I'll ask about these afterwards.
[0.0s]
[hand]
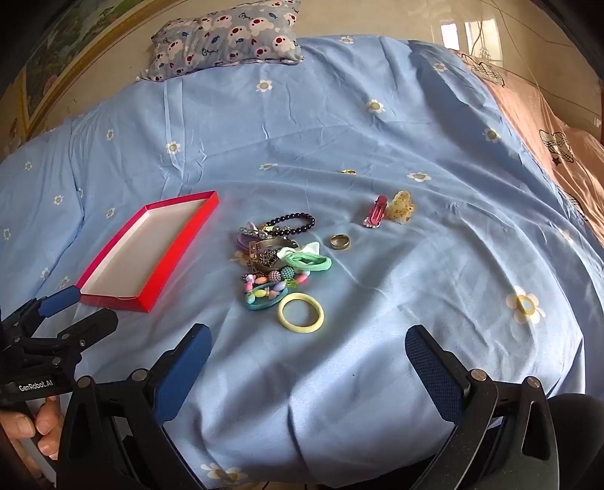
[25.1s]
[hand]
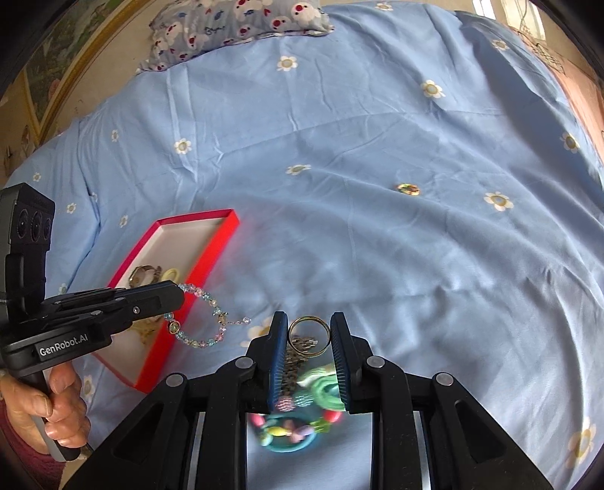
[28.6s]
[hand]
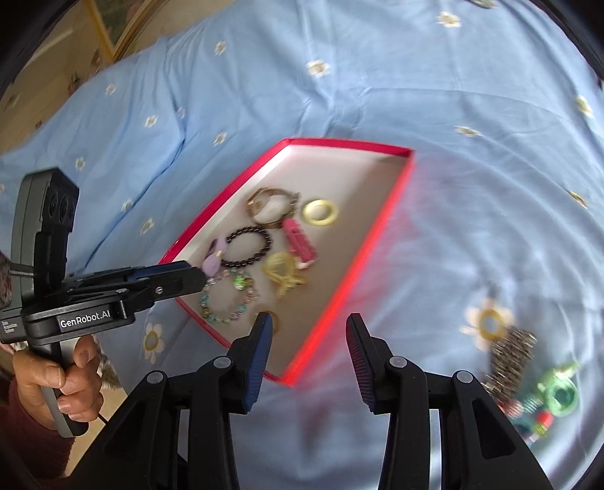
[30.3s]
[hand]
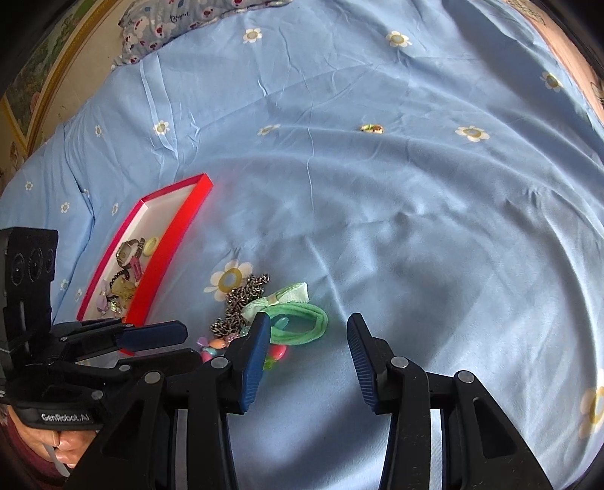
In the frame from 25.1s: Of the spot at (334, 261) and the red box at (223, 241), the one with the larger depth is the red box at (223, 241).
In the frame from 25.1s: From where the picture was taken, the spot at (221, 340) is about two hundred eight millimetres away.
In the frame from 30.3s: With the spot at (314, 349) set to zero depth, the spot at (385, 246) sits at thirty-one millimetres.
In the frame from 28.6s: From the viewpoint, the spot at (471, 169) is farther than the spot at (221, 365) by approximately one hundred thirty-eight millimetres.
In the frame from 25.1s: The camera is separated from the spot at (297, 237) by two hundred eighty-two millimetres.
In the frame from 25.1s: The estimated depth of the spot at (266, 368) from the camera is seventy-eight millimetres.
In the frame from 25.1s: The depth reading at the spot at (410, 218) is two hundred forty millimetres.
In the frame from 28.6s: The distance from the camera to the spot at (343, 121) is three hundred ninety-one millimetres.
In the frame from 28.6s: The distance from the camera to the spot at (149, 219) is four hundred thirty-nine millimetres.
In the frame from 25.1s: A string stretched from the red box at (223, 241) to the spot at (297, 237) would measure one hundred fourteen millimetres.
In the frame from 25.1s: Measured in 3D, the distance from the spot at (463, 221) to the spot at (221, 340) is two hundred seventy-eight millimetres.
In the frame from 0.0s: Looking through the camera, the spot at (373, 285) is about two hundred four millimetres away.
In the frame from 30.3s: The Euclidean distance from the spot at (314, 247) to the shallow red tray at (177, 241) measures two hundred one millimetres.
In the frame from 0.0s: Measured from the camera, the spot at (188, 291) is two hundred forty-eight millimetres away.
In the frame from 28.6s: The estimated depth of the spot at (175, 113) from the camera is six hundred eleven millimetres.
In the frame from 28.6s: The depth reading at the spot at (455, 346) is one hundred twenty-nine millimetres.
